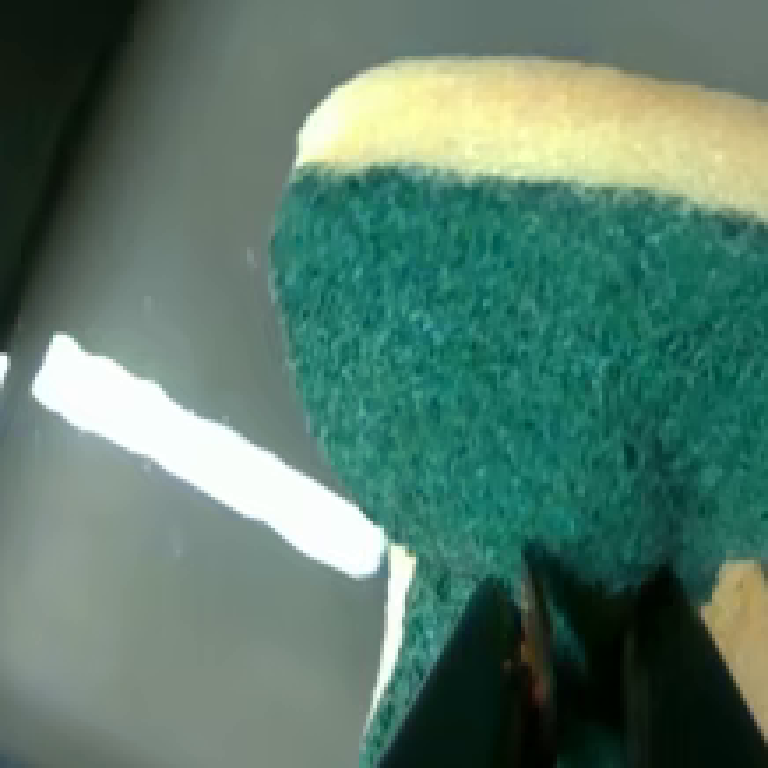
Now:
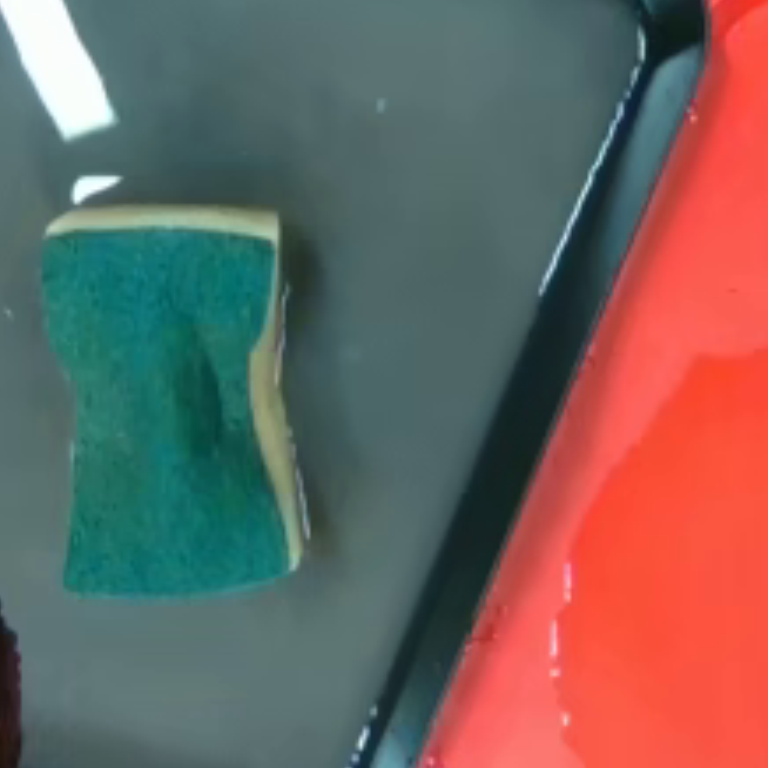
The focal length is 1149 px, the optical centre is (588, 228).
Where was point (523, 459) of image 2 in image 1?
out of view
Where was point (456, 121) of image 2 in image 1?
out of view
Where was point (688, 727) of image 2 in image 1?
out of view
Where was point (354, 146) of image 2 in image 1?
hidden
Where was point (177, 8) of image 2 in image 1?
out of view
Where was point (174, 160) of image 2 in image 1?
hidden
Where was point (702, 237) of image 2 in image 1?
out of view
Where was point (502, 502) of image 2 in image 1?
out of view
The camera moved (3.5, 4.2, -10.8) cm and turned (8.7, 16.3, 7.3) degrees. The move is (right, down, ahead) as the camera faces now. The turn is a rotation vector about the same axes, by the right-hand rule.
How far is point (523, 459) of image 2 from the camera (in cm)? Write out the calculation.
Same point in image 1: out of view, so can't triangulate
Depth ~ 29.7 cm
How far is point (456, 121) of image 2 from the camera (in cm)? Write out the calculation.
Same point in image 1: out of view, so can't triangulate
Depth ~ 29.9 cm
